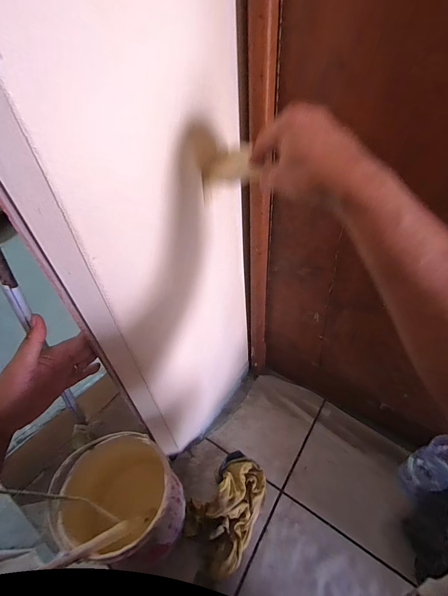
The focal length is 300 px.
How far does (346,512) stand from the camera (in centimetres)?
60.4

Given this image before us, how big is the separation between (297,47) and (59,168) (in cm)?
29.0

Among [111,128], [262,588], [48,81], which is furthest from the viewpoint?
[262,588]

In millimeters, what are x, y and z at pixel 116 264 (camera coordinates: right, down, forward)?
(-116, -37, 328)

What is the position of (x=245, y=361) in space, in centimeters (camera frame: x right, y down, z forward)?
(5.7, 16.8, 81.3)

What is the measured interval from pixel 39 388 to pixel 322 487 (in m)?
0.595

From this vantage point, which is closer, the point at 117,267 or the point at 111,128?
the point at 111,128

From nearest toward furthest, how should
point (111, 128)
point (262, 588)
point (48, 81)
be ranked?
1. point (48, 81)
2. point (111, 128)
3. point (262, 588)

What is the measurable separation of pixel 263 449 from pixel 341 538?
0.214 m

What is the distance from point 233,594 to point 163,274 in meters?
0.568

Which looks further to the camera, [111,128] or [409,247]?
[111,128]

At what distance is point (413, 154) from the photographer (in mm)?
326

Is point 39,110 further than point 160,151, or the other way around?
point 160,151

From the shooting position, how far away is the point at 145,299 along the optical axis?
0.392 metres

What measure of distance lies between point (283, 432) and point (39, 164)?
71.1 cm

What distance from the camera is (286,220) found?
49.9cm

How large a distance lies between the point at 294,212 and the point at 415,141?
0.612 ft

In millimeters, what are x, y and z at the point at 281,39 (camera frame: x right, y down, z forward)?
(65, -291, 343)

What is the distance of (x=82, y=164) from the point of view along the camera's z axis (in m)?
0.256

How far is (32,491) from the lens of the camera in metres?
0.682

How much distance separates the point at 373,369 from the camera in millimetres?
577

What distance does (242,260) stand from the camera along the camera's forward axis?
58.5cm

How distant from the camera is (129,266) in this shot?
1.133 ft
